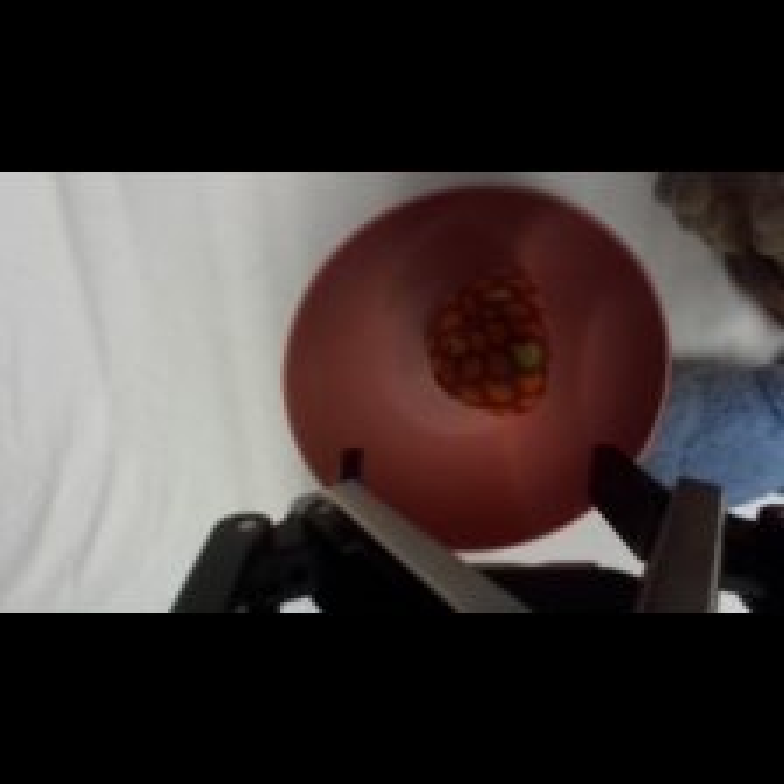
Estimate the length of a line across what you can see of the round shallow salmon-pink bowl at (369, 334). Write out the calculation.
Actual size ≈ 16.6 cm
Edges: (317, 277), (641, 444)
Apparent size = √((641 − 317)² + (444 − 277)²) = 365 px
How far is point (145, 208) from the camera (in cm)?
22.2
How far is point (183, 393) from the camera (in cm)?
25.5
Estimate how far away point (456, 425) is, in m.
0.253
